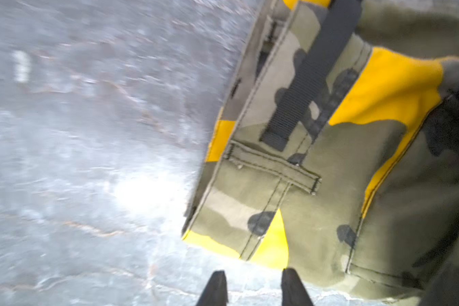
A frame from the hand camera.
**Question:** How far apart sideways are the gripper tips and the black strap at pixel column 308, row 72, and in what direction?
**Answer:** Right 3.4 cm

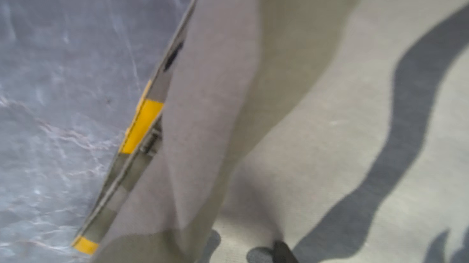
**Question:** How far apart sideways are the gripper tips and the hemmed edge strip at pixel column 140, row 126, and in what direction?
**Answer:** Left 3.7 cm

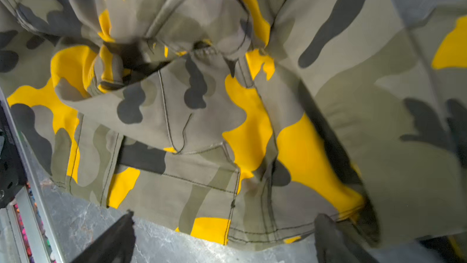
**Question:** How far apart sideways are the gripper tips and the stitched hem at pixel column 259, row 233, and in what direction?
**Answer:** Right 3.2 cm

